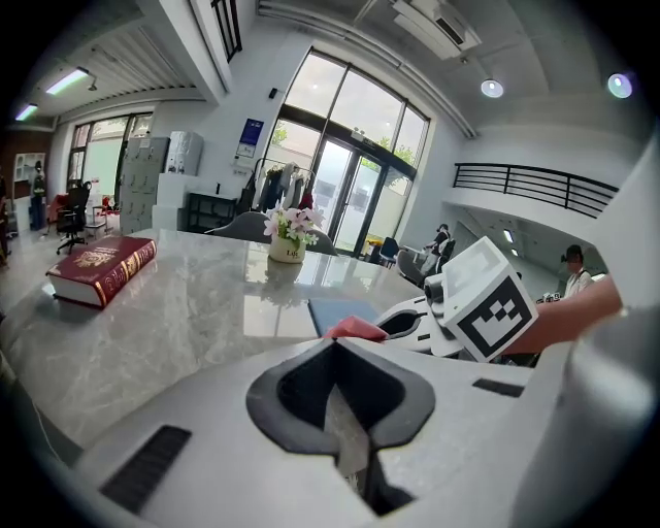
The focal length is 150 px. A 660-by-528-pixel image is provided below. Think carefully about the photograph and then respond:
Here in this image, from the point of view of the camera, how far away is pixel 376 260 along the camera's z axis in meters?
3.47

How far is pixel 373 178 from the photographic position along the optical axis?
3.34 m

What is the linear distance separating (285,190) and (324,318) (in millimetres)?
2641

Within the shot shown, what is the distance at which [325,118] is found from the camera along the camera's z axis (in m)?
2.45

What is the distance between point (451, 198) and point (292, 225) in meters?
5.01

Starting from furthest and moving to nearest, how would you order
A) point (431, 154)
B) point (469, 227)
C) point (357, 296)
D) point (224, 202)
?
point (469, 227) > point (431, 154) > point (224, 202) > point (357, 296)

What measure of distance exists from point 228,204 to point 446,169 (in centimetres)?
531.6

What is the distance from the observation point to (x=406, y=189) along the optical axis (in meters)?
3.65

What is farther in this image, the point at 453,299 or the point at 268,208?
the point at 268,208

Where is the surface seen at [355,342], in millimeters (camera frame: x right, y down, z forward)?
(16, 54, 96)

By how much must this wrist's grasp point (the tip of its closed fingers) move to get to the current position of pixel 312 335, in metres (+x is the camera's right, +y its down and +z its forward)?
(-0.038, 0.070, 0.136)

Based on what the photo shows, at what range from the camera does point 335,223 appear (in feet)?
11.22

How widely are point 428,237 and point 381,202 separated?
173.8 centimetres

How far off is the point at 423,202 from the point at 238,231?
13.627 feet

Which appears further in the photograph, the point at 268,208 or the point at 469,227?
the point at 469,227

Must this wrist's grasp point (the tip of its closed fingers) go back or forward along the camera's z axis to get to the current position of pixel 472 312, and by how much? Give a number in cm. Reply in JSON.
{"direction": "back", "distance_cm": 2.6}

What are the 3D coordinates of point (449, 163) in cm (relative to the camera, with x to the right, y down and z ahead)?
(335.8, -282.7, 334.0)

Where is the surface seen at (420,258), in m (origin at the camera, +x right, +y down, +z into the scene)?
(2.218, -0.107, 3.556)

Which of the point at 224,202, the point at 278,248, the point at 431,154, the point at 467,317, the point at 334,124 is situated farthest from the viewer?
the point at 431,154

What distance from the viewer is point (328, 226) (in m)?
3.43

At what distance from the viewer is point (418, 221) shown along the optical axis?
3.65 metres

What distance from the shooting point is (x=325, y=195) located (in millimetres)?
3167

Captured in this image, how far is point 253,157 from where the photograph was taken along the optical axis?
86.78 inches

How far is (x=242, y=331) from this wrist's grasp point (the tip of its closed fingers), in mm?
179

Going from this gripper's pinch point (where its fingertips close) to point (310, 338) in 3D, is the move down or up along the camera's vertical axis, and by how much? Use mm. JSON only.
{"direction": "down", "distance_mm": 71}

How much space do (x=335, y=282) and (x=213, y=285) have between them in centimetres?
32.8

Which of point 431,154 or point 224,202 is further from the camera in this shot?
point 431,154
